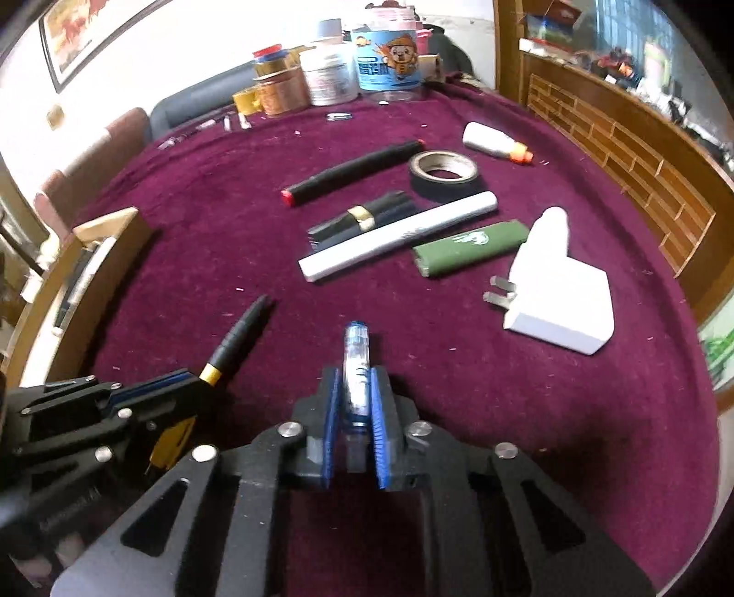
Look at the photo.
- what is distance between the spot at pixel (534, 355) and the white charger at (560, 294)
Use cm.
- ~3.3 cm
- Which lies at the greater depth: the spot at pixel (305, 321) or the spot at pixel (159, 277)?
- The spot at pixel (159, 277)
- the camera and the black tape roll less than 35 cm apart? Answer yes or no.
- Yes
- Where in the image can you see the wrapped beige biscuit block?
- I can't tell, because I don't see any wrapped beige biscuit block.
